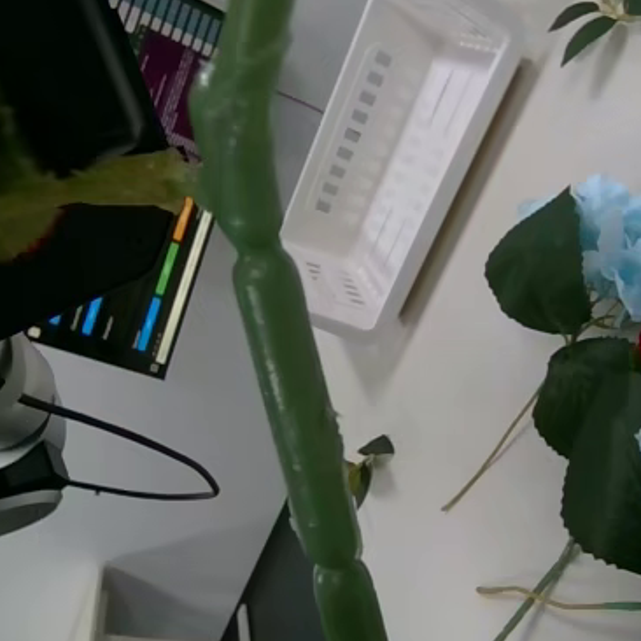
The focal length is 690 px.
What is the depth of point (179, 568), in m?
3.096
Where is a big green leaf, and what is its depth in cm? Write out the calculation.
Position in the image: (571, 380)
Opposite edges: (541, 434), (607, 339)
Span in pixels = √((607 - 541)² + (434 - 339)²) = 116 px
Actual span ≈ 7.5 cm
Depth = focal length × actual span / span in pixels = 690 × 7.5 / 116 = 44.6 cm
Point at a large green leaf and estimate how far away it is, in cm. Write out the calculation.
Position in the image: (540, 270)
Opposite edges: (528, 217), (543, 330)
Span in pixels = √((543 - 528)² + (330 - 217)²) = 114 px
Actual span ≈ 7.7 cm
Depth = focal length × actual span / span in pixels = 690 × 7.7 / 114 = 46.6 cm
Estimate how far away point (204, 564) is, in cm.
313.0
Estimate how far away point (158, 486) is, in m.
2.840
